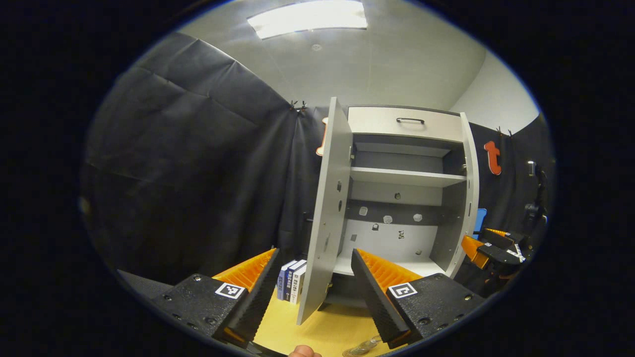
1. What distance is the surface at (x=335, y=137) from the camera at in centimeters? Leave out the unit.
36.8
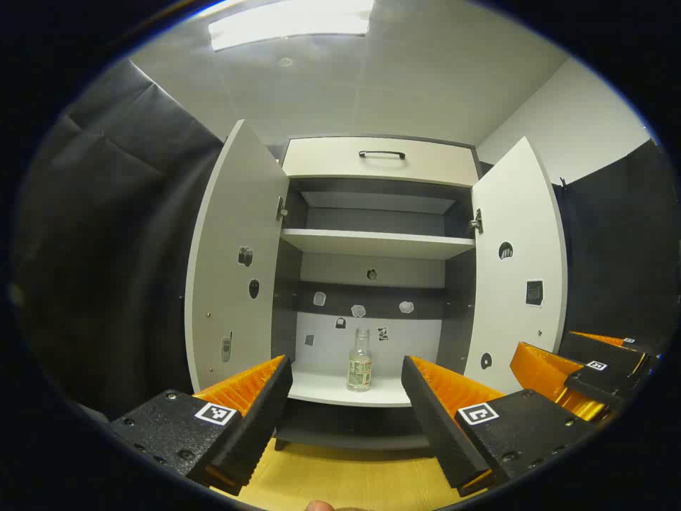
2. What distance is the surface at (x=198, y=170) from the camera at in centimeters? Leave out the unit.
73.2
